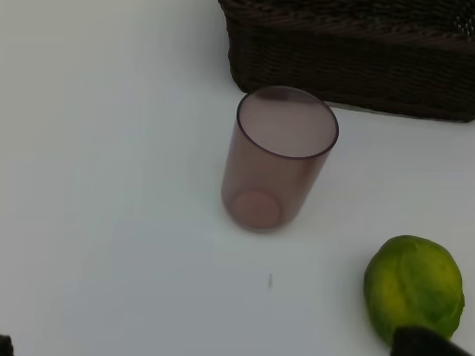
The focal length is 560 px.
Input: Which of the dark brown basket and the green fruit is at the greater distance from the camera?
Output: That would be the dark brown basket.
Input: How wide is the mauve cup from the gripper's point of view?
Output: 0.064 m or so.
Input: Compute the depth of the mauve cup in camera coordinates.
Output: The mauve cup sits about 0.405 m away.
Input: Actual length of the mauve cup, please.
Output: around 0.107 m
